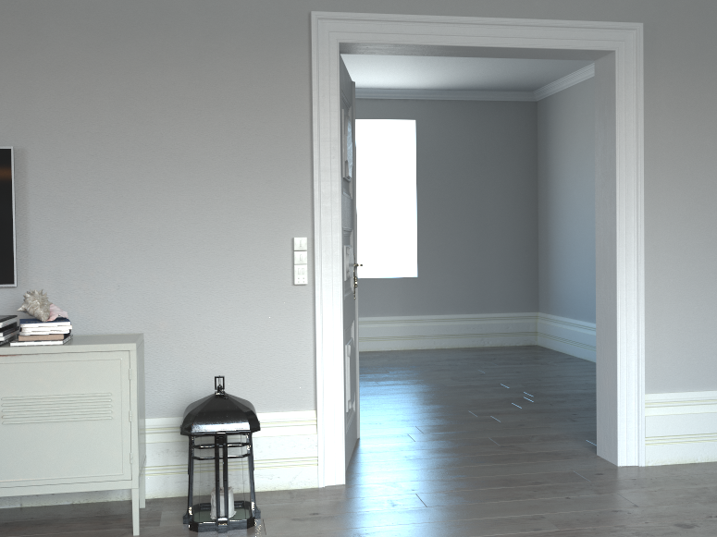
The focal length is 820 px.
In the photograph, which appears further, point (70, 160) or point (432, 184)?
point (432, 184)

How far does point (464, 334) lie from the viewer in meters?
8.80

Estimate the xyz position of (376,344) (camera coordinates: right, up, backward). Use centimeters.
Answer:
(18, -80, -863)

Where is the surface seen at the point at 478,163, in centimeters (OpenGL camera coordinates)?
(129, 113, -882)

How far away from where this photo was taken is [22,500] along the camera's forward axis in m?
3.58

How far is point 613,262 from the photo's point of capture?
411 centimetres

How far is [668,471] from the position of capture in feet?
13.1

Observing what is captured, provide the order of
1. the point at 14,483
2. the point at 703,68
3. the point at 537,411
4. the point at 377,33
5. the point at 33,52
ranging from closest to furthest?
1. the point at 14,483
2. the point at 33,52
3. the point at 377,33
4. the point at 703,68
5. the point at 537,411

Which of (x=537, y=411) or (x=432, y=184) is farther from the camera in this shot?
(x=432, y=184)

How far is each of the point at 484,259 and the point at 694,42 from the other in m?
4.84

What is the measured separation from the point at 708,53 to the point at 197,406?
3047 millimetres

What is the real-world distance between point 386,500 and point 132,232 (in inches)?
64.6

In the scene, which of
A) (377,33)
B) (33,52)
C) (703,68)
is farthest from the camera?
(703,68)

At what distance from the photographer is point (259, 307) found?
378 cm

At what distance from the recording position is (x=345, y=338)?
4.25m

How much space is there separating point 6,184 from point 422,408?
313 centimetres

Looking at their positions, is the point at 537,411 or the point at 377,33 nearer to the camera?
the point at 377,33

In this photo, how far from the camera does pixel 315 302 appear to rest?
3.81 m

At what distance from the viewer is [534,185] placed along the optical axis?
29.3ft

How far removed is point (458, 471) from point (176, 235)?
1783 mm

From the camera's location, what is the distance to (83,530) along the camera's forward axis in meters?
3.28

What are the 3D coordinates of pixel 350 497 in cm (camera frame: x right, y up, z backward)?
(-4, -102, -366)

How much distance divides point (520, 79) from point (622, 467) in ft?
16.4
